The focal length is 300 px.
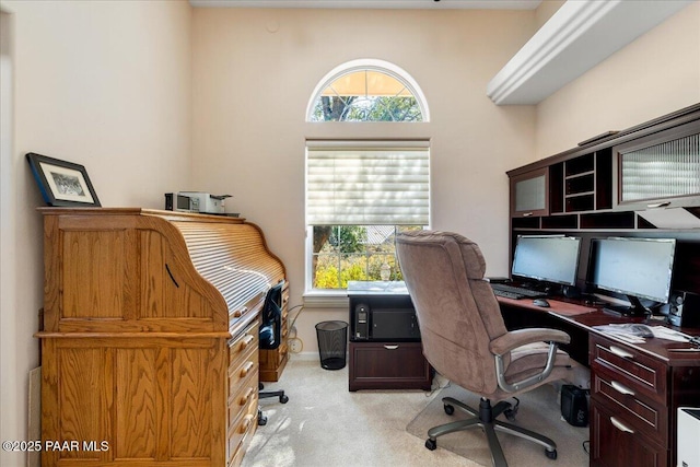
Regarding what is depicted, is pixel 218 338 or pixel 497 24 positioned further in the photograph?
pixel 497 24

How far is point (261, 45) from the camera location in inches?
122

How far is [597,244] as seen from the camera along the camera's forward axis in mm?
2121

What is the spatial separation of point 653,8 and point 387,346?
2.70 m

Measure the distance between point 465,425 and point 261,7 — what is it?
3.98 m

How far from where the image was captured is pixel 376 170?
3141 mm

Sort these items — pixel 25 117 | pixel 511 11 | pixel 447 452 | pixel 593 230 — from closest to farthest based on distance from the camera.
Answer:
pixel 25 117 → pixel 447 452 → pixel 593 230 → pixel 511 11

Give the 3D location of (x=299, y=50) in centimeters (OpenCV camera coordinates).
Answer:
(-52, -186, 311)

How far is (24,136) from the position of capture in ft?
4.70

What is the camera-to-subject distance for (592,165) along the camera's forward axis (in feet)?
7.10

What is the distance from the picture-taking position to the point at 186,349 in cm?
147

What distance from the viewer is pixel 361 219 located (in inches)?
124

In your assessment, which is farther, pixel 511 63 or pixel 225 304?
pixel 511 63

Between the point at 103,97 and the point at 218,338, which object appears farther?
the point at 103,97

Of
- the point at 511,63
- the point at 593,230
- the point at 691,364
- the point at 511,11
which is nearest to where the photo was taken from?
the point at 691,364

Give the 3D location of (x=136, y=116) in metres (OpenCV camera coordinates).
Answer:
(-1.58, -0.87, 2.26)

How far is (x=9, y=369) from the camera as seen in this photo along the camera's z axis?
135 cm

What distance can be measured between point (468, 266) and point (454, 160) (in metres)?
1.95

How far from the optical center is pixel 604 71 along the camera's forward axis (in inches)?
90.0

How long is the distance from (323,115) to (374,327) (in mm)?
2225

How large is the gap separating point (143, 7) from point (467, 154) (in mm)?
3048

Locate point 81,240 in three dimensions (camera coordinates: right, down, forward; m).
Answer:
(-1.30, 0.03, 1.48)

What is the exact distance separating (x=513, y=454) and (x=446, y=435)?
37 cm
